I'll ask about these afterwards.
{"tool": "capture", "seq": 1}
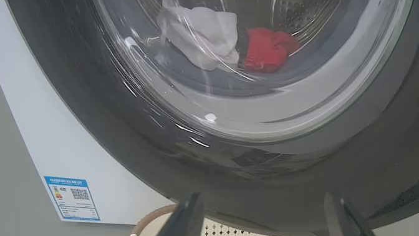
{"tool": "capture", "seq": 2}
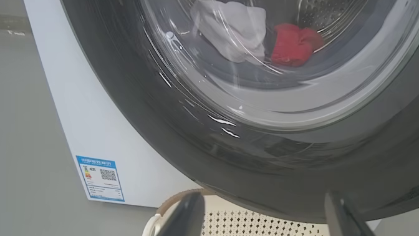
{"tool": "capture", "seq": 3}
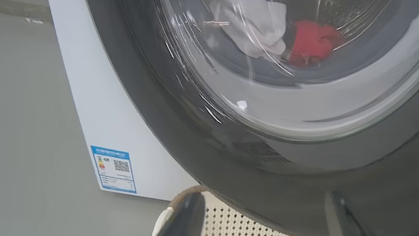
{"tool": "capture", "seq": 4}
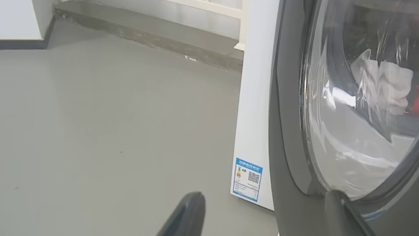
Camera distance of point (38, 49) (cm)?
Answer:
166.5 centimetres.
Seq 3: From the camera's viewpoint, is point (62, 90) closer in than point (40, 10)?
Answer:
Yes.
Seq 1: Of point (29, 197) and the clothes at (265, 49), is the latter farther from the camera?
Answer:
No.
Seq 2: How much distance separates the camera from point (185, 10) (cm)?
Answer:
47.8 centimetres.
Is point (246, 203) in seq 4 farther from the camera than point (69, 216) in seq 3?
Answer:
Yes.
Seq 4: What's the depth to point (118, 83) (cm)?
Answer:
136.9 centimetres.
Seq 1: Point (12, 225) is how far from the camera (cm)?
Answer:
62.9 centimetres.
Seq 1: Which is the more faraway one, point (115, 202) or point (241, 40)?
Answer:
Point (115, 202).
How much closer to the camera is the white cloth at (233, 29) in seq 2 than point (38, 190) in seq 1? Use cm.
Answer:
21.9 centimetres.
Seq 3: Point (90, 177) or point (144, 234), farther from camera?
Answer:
Point (90, 177).
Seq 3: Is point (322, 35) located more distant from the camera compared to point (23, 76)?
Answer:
No.
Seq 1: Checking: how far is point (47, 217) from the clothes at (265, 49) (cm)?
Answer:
53.8 centimetres.
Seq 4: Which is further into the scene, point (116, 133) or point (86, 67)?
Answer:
Point (86, 67).
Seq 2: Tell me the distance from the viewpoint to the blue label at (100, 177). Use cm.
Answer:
60.0 centimetres.
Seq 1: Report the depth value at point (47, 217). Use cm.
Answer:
64.5 centimetres.
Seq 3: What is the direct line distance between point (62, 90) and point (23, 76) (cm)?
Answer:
14.9 centimetres.
